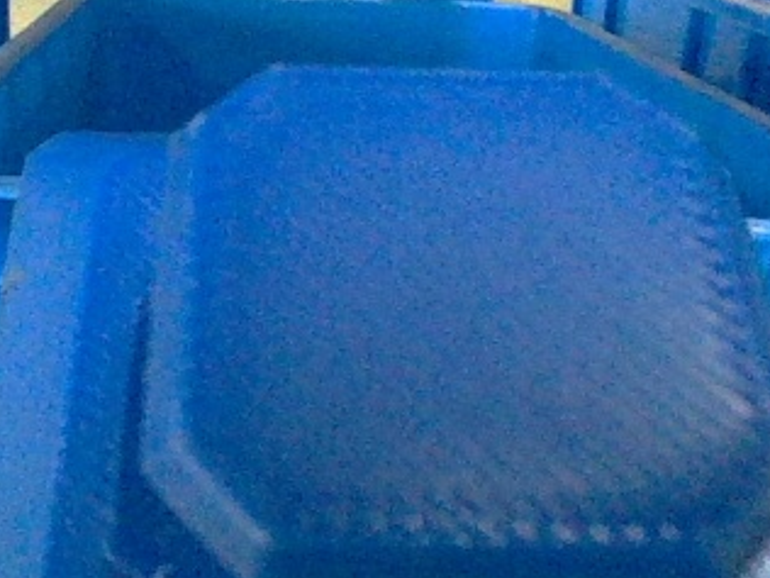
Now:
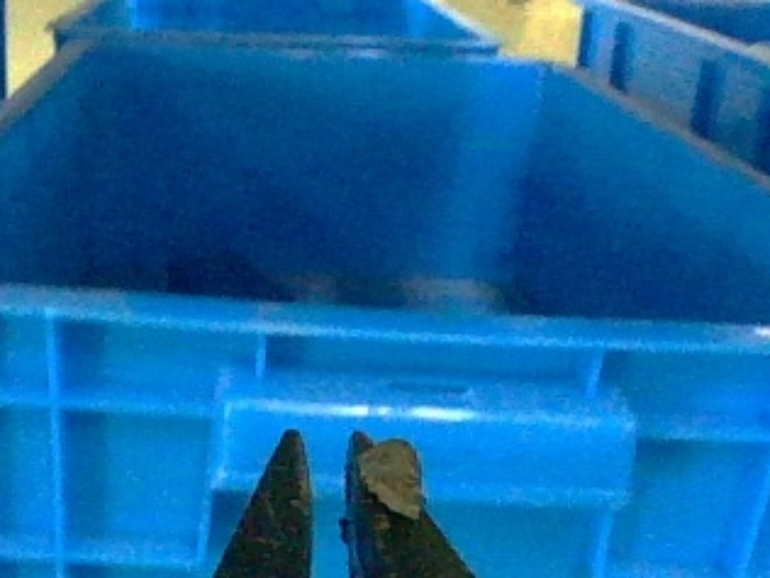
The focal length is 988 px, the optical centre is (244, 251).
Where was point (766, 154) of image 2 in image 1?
[751, 94]
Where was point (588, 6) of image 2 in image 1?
out of view
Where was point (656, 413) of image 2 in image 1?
hidden
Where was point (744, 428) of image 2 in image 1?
hidden
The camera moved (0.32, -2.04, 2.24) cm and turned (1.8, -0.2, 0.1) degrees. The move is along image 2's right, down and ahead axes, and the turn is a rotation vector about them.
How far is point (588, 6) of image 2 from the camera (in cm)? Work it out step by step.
Same point in image 1: out of view, so can't triangulate
Depth: about 99.9 cm
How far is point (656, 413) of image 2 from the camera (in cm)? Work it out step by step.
Same point in image 1: hidden, so can't triangulate
Depth: about 25.1 cm
